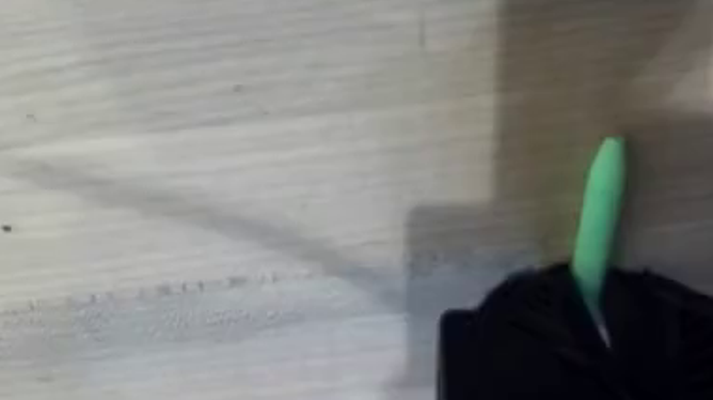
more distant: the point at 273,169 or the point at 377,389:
The point at 377,389
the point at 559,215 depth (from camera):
19 cm
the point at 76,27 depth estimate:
18 cm
